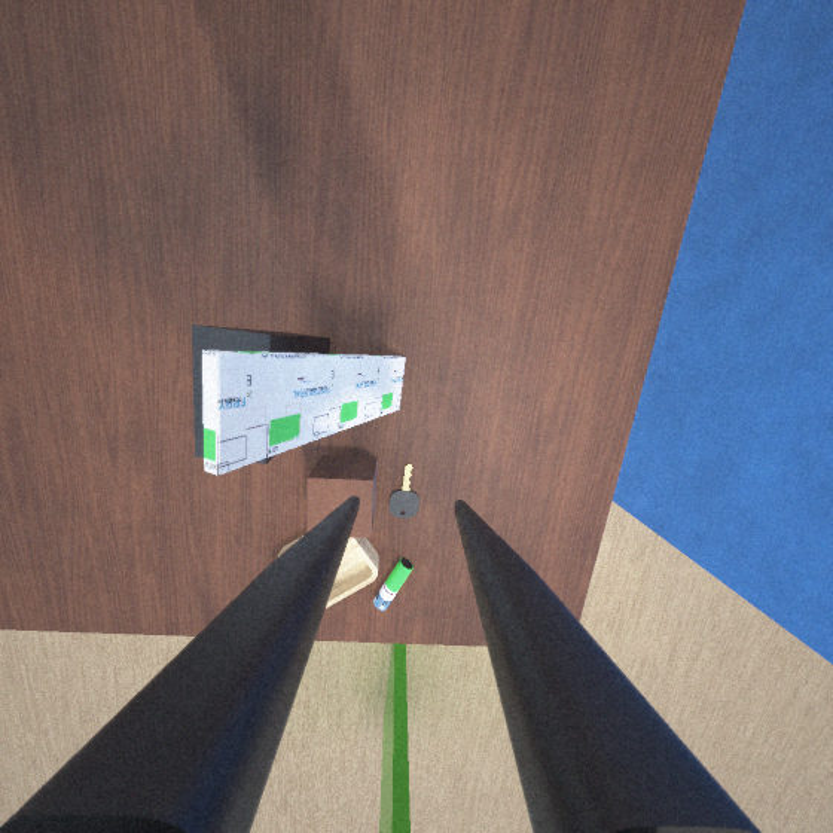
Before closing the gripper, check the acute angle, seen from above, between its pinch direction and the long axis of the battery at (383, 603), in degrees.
62
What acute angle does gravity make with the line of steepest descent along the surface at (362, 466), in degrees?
0
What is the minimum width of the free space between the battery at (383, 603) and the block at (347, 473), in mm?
55
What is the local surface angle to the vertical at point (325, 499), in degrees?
90
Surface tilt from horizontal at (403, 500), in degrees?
0
